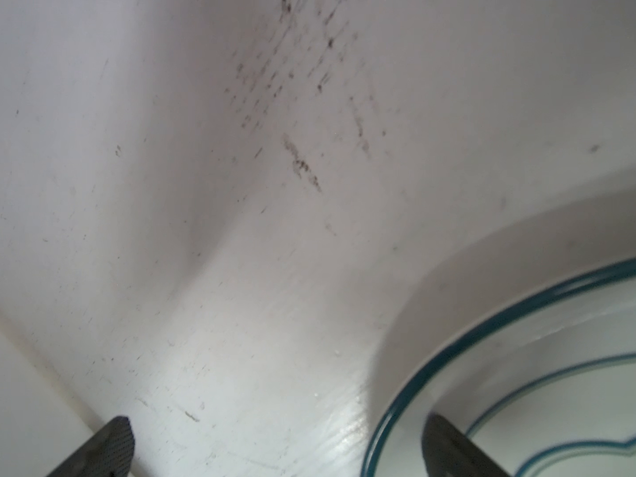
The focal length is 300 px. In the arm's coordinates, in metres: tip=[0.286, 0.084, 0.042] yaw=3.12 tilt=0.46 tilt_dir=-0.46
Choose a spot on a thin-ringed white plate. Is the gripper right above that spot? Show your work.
Thin-ringed white plate: at (591, 390)
Going straight down, the gripper lands at: (304, 374)
Offset right in the image ≈ 0.086 m
Offset up in the image ≈ 0.017 m (measured in the arm's xy plane; from this camera angle, the point appears below the landing spot)
Image right, in the arm's axes = (cos(yaw), sin(yaw)) = (cos(3.12), sin(3.12)) = (-1.000, 0.022)
Image up, in the arm's axes = (-sin(yaw), cos(yaw)) = (-0.022, -1.000)
Move = offset right × image right + offset up × image up = 0.086 × (-1.000, 0.022) + 0.017 × (-0.022, -1.000) = (-0.086, -0.015) m
Goal = tip + move = (0.286, 0.084) + (-0.086, -0.015) = (0.200, 0.069) m
Distance to move = √((-0.086)² + (-0.015)²) = 0.087 m
Lined up (within 0.02 m)? 0.087 ≥ 0.02, so no
